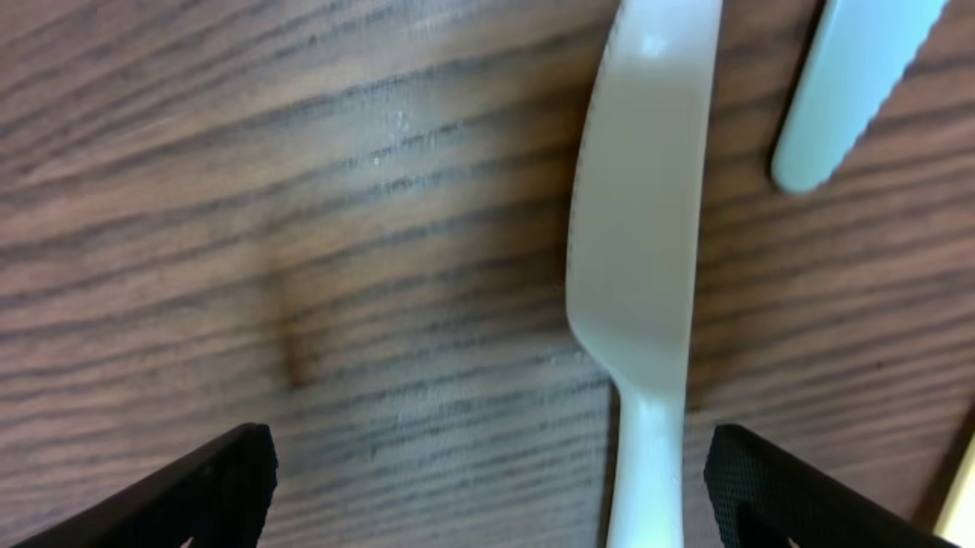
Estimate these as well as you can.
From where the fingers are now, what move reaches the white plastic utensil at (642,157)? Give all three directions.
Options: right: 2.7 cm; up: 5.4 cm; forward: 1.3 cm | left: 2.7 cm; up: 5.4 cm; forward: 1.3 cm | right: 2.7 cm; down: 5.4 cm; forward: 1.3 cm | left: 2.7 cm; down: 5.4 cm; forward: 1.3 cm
right: 2.7 cm; up: 5.4 cm; forward: 1.3 cm
